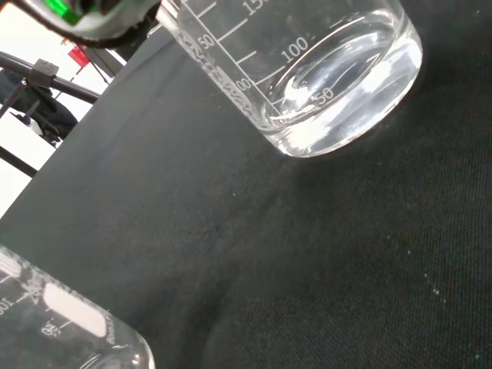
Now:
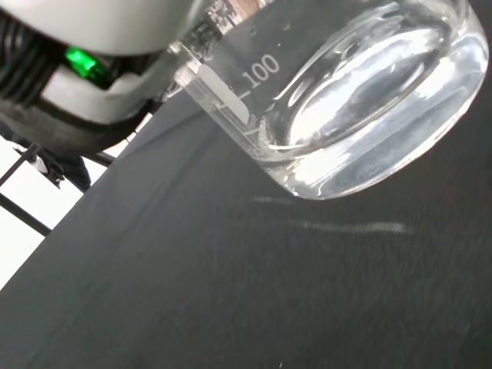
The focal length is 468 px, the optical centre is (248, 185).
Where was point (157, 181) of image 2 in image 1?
[134, 103]
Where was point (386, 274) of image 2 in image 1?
hidden
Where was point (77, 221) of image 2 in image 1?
[64, 152]
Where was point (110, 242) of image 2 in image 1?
[92, 160]
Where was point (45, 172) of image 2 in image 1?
[41, 134]
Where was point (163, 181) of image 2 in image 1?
[140, 102]
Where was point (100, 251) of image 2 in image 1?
[84, 169]
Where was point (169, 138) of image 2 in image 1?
[147, 67]
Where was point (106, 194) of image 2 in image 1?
[90, 125]
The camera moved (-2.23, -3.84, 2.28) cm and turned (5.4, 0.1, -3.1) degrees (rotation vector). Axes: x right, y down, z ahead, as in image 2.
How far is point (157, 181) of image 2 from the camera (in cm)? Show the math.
In image 1: (134, 103)
Lens distortion: small
With the camera's turn undone = (134, 103) rotated by (-5.4, -0.1, 3.1) degrees = (138, 142)
Disparity in y = 142 − 181 = -39 px
Pixels from centre = 142 − 185 = -43 px
Depth = (focal length × move down − pixels from centre × move ahead) ÷ disparity = (468 × (-3.84) − (-43) × 2.28) ÷ (-39) = (-1797.12 − (-98.04)) ÷ (-39) = -1699.08 ÷ (-39) = 43.6 cm
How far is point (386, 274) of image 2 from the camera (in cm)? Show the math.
In image 1: hidden, so can't triangulate
Estimated depth ≈ 16.8 cm
